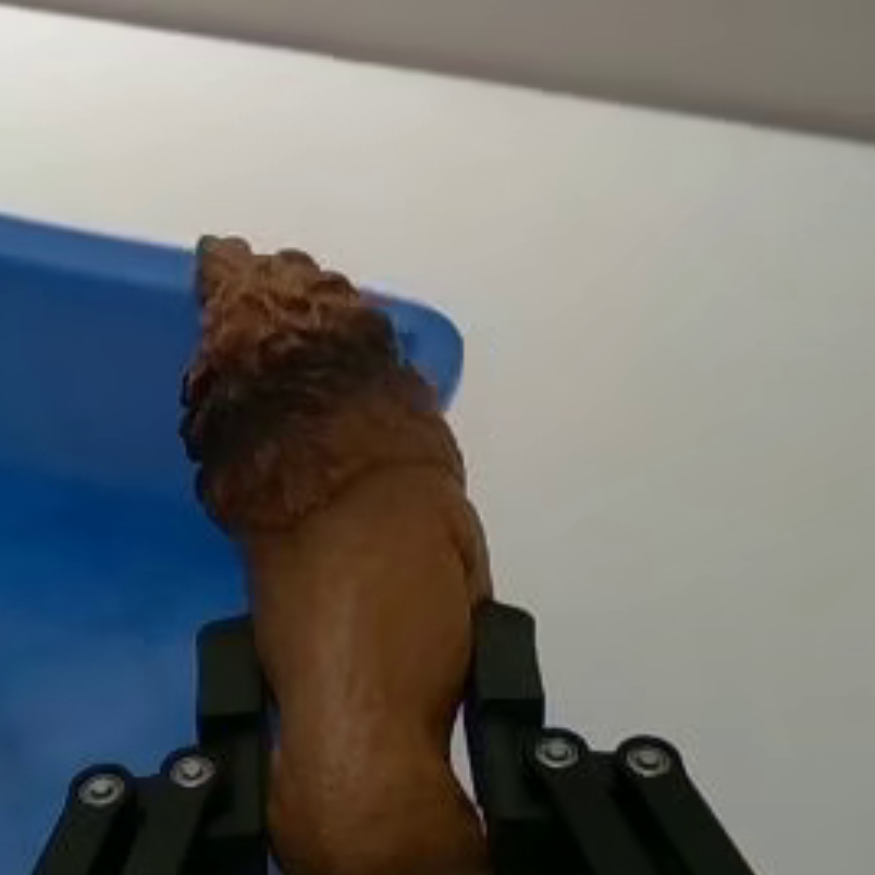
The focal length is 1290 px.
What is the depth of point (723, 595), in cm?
30.0
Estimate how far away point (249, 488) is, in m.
0.16
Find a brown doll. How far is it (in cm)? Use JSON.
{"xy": [341, 579], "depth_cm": 15.6}
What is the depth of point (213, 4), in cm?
53.2
